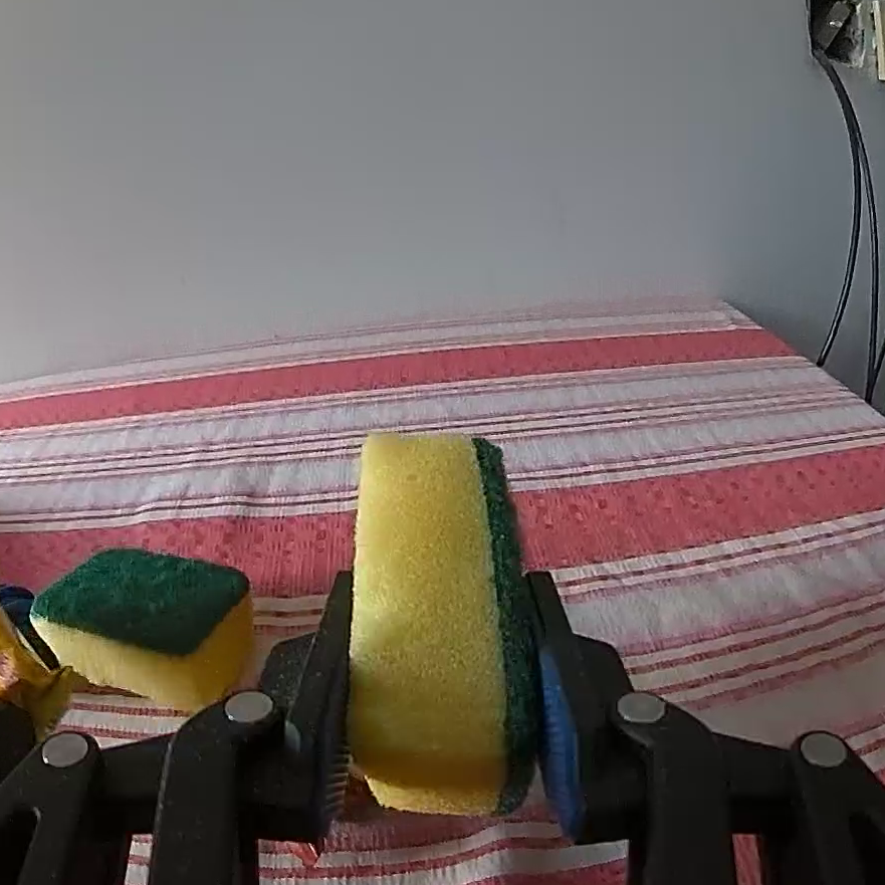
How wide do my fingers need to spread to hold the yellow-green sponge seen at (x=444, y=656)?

3 cm

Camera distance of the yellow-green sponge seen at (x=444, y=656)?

10 cm

